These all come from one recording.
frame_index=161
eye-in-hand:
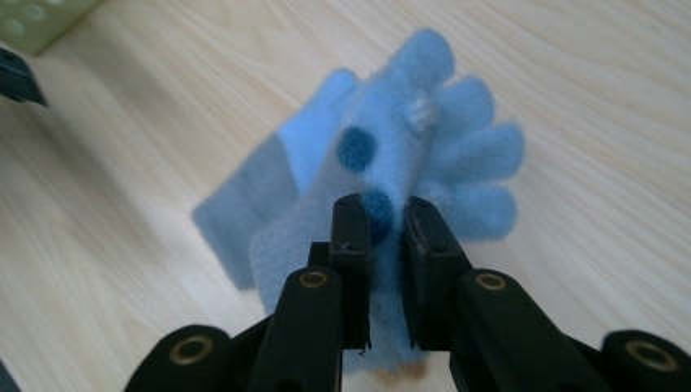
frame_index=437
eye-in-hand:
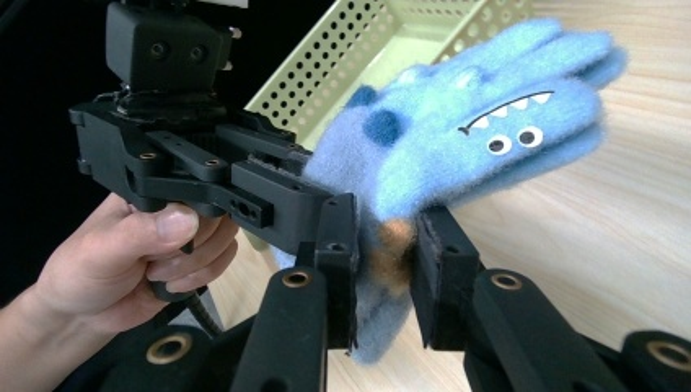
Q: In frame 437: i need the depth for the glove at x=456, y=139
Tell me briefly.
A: Close to 8.7 cm.
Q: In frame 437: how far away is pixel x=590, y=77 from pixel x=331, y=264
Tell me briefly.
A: Just about 8.2 cm.
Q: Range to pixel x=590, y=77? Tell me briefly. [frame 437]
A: Somewhere near 9.0 cm.
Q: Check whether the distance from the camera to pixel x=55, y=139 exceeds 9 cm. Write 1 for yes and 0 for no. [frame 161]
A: 1
